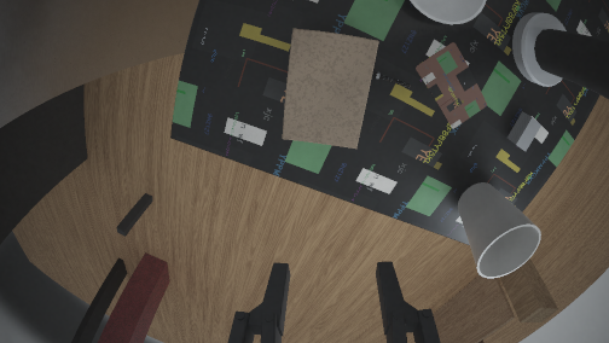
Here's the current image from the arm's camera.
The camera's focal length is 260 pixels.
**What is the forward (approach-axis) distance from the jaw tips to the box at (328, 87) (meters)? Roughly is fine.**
~0.09 meters.

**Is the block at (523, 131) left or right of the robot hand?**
Right.

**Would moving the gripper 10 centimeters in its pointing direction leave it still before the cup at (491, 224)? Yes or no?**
No.

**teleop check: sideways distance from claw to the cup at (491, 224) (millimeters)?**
Right 176 millimeters.

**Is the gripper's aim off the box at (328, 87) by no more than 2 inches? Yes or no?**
No.

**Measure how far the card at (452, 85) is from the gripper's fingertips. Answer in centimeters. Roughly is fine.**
~23 centimeters.

